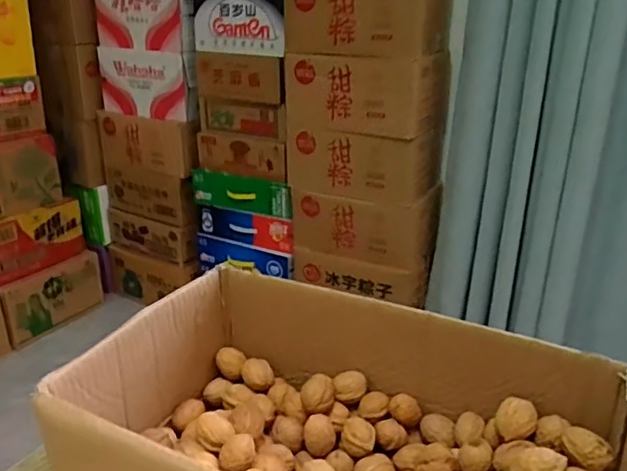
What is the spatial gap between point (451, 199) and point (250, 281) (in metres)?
1.133

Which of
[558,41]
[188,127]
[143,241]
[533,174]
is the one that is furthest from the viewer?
[143,241]

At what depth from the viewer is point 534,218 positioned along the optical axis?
1.460m

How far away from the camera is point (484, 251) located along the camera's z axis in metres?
1.574

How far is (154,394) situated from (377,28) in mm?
1132

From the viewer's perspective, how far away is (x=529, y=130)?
1399mm

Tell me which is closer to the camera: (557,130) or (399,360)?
(399,360)

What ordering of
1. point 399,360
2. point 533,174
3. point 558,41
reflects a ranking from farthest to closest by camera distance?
1. point 533,174
2. point 558,41
3. point 399,360

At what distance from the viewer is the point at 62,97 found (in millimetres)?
1883

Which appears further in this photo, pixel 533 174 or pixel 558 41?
pixel 533 174

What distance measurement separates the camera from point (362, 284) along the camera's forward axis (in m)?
1.660

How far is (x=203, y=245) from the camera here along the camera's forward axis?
1.935 meters

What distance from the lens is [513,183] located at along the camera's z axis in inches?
57.46

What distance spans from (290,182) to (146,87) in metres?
0.592

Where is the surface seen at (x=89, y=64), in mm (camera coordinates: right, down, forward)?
(-748, -569, 1884)

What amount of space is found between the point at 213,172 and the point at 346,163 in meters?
0.474

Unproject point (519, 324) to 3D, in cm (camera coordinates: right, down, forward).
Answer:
(57.6, 25.0, 158.0)

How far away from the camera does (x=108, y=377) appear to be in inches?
19.01

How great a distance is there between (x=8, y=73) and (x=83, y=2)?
12.80 inches

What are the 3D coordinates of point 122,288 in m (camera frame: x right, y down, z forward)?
(-0.716, 0.200, 2.115)

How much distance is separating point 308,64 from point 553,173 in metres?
0.690

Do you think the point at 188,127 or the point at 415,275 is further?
the point at 188,127

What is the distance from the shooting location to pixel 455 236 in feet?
5.331
